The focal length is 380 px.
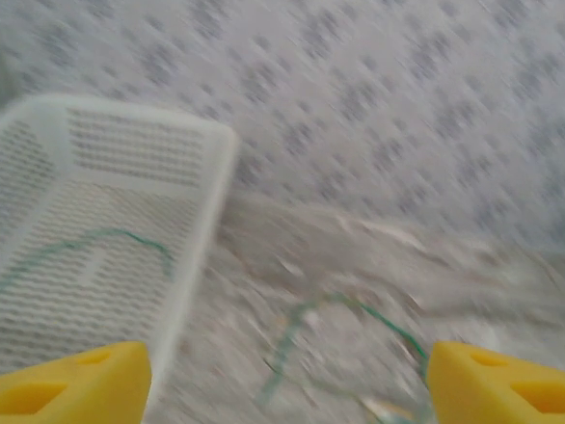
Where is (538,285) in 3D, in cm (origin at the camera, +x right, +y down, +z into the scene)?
(34.2, 9.9, 49.8)

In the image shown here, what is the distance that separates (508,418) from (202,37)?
42.7 centimetres

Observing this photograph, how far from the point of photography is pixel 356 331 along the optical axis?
16.29 inches

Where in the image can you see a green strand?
[136, 236]

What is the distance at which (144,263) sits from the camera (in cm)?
42.7

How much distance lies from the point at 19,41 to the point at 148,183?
211mm

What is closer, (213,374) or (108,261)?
(213,374)

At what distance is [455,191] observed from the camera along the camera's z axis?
51.4 cm

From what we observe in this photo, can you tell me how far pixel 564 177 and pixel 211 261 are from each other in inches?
18.02

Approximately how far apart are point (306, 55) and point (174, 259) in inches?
10.65

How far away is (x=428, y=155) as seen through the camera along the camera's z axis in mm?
478

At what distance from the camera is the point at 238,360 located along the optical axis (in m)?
0.37

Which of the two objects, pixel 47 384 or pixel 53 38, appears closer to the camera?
pixel 47 384

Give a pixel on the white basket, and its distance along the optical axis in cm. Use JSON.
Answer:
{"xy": [201, 181], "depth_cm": 49.9}

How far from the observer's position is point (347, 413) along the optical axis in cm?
35.2

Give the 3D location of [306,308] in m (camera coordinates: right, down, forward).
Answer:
(0.027, 0.109, 0.425)

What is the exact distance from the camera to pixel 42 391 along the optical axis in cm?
7.2

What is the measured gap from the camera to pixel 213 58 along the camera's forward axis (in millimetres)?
421

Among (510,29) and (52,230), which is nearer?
(510,29)
